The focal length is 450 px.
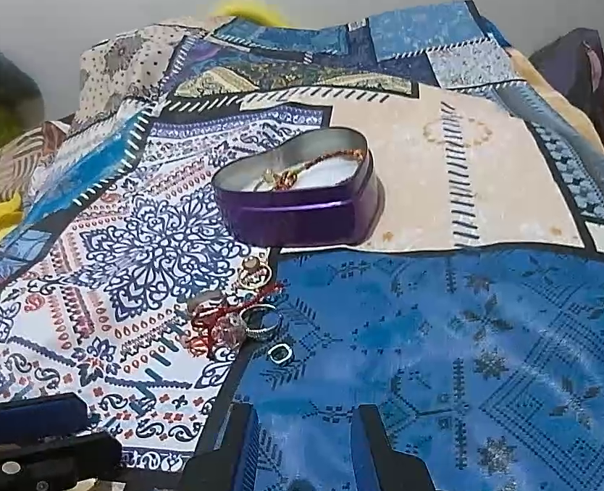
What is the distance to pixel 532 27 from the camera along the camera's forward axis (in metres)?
1.288

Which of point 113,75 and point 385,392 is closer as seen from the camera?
point 385,392

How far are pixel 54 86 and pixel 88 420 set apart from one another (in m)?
1.823

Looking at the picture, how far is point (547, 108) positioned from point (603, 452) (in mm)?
457

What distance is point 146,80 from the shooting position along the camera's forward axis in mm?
623

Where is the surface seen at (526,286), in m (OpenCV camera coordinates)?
(0.094, 0.015, 0.171)

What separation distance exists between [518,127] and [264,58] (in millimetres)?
523

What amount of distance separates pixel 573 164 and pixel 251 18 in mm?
1382

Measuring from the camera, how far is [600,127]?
3.880 ft

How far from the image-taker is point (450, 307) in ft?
0.574

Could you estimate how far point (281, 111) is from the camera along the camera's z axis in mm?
373

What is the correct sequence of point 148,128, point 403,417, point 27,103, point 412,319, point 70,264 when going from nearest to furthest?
point 403,417 < point 412,319 < point 70,264 < point 148,128 < point 27,103

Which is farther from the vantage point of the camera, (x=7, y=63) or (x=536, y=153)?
(x=7, y=63)

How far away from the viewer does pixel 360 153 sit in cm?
26.5

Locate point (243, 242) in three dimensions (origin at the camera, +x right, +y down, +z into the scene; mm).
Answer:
(-34, -2, 264)

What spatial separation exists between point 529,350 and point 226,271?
0.166m

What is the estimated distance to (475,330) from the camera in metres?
0.164

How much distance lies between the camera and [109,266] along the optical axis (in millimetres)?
270

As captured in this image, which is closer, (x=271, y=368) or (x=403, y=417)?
(x=403, y=417)

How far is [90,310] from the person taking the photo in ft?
0.715

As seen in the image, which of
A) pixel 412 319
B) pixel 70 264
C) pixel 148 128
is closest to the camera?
pixel 412 319

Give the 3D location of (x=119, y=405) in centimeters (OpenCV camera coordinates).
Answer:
(-8.5, 7.1, 18.4)

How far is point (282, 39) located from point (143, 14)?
2.839 ft
